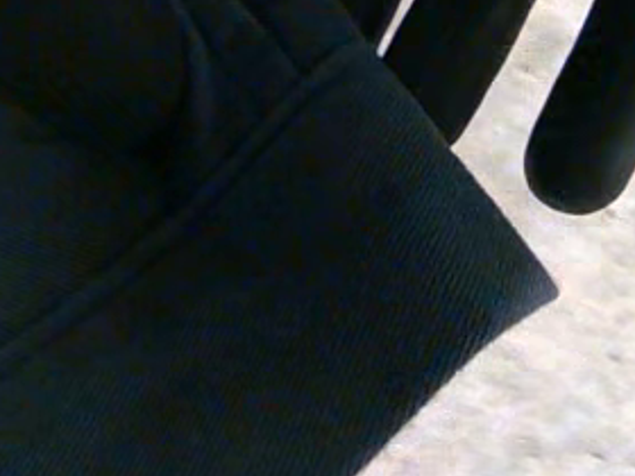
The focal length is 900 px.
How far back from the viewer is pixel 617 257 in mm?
566

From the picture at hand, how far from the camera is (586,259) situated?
1.870 ft

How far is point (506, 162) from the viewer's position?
58.5 cm

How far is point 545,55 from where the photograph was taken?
58.1cm

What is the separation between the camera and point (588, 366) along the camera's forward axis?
22.34 inches

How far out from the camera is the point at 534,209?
0.579 meters

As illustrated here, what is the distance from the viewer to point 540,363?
574mm

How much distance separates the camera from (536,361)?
1.887 ft
